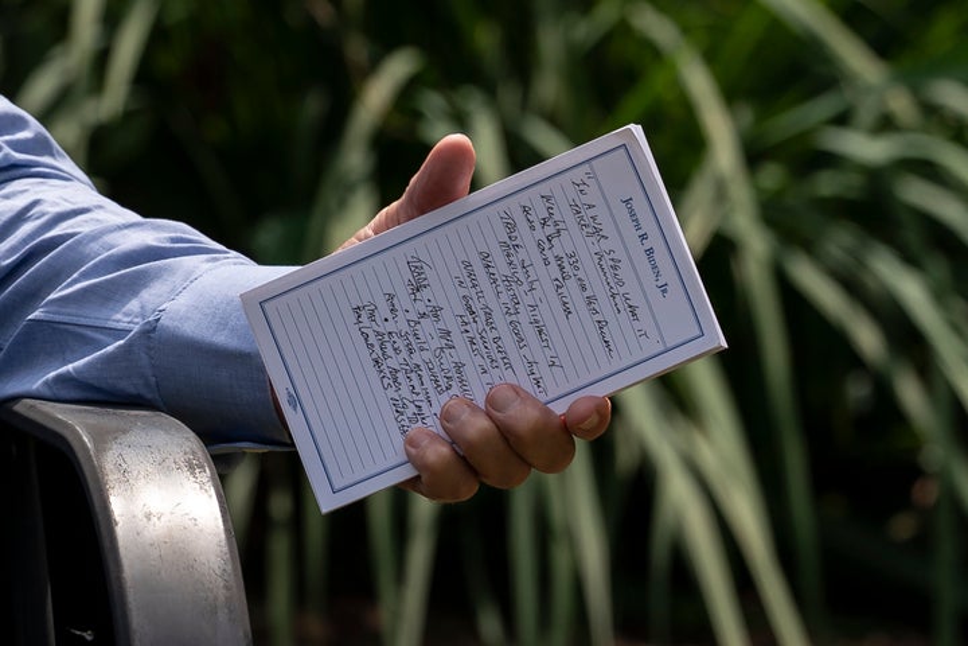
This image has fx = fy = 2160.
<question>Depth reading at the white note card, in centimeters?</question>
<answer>I'd estimate 87.8 centimetres.</answer>
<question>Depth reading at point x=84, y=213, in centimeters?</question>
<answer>I'd estimate 94.0 centimetres.</answer>
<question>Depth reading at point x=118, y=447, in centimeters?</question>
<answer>I'd estimate 81.7 centimetres.</answer>
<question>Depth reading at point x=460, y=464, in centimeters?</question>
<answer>I'd estimate 88.6 centimetres.</answer>
